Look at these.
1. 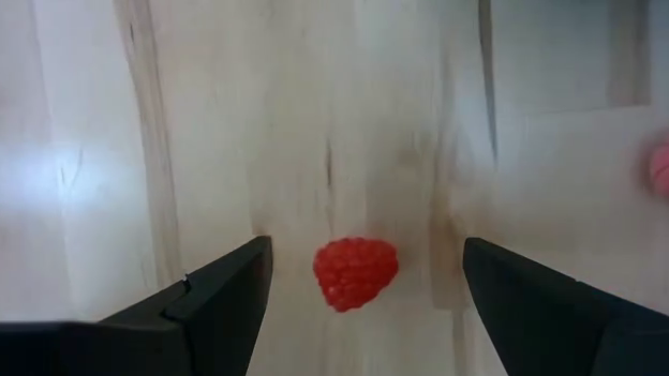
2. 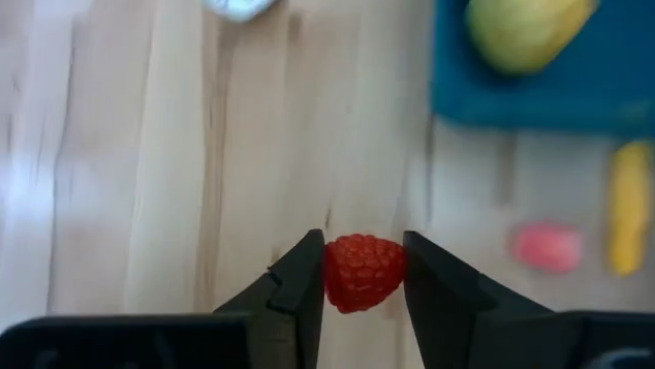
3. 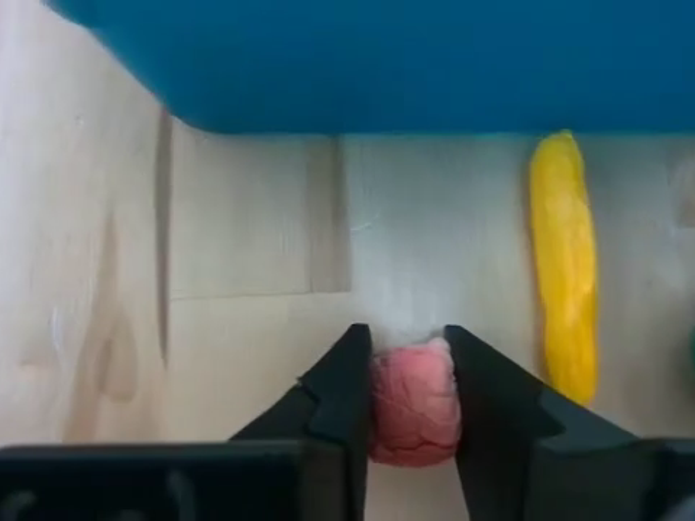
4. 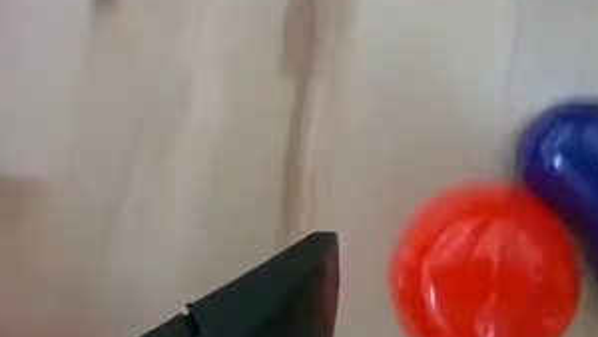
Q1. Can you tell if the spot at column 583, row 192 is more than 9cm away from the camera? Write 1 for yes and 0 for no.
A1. 1

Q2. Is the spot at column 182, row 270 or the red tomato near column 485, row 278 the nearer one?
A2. red tomato near column 485, row 278

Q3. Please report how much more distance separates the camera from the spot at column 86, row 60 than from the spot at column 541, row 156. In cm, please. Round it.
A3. 6

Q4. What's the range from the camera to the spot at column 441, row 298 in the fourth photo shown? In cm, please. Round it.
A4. 18

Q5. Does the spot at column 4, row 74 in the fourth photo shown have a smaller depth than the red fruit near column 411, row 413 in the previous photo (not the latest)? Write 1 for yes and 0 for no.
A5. 0

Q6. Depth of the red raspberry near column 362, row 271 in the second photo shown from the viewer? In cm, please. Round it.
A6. 10

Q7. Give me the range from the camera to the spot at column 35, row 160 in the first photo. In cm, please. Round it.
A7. 16

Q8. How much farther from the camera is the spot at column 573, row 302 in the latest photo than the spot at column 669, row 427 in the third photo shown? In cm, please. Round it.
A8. 6

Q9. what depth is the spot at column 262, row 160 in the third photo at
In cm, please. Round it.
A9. 13

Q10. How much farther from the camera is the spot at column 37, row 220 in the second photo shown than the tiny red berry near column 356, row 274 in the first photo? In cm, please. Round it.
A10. 10

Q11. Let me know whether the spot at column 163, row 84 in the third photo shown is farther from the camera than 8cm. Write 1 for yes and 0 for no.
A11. 1

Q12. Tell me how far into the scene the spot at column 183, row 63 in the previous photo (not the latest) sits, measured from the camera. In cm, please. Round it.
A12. 9

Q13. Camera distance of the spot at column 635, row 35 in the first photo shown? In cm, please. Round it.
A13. 11

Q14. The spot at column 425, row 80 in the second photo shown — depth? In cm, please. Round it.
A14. 20

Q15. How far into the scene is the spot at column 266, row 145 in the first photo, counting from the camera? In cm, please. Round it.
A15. 14

